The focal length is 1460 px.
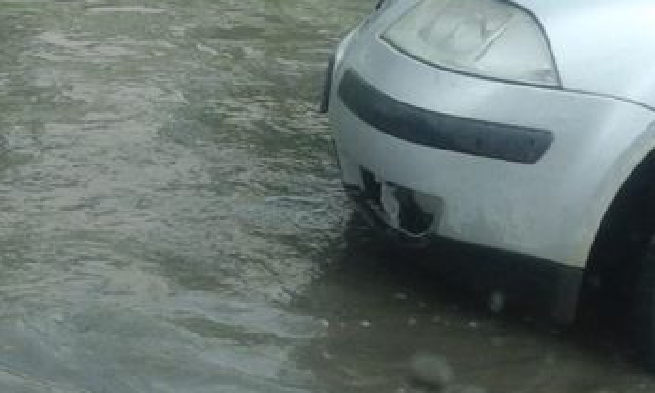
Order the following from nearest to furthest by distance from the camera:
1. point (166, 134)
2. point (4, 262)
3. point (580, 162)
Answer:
point (580, 162), point (4, 262), point (166, 134)

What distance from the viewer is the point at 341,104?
12.0 ft

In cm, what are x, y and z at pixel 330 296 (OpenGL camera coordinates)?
(1, -25, -371)

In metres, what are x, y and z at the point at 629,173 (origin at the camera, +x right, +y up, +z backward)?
(0.64, 0.05, -3.09)

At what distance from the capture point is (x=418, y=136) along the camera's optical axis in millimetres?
3270

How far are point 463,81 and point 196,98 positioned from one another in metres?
2.31

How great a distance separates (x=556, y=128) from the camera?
311cm

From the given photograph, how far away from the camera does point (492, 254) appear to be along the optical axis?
322cm

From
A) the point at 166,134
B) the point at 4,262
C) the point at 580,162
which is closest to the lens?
the point at 580,162

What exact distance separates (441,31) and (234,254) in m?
0.90

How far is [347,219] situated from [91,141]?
3.28 feet

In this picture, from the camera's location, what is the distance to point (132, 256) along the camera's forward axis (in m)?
3.85

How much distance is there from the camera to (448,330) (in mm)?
3544

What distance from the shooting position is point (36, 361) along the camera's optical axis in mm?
3237

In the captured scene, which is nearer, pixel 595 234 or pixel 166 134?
pixel 595 234

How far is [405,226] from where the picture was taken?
11.1ft

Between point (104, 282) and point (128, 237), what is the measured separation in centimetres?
33

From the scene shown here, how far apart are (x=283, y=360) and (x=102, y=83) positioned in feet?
7.86

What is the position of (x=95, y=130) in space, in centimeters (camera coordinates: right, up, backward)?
(-77, 22, -488)

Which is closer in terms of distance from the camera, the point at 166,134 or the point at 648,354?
the point at 648,354

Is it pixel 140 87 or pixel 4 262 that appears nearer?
pixel 4 262

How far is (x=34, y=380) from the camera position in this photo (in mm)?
3152

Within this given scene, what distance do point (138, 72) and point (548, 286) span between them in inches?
113
